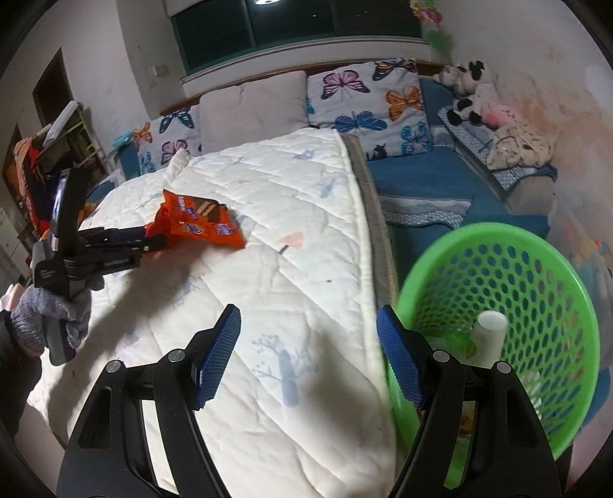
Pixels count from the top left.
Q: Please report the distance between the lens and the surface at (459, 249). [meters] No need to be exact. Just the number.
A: 0.20
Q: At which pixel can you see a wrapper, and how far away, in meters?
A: (199, 222), 0.25 m
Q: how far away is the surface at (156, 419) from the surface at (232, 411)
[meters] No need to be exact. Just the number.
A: 0.08
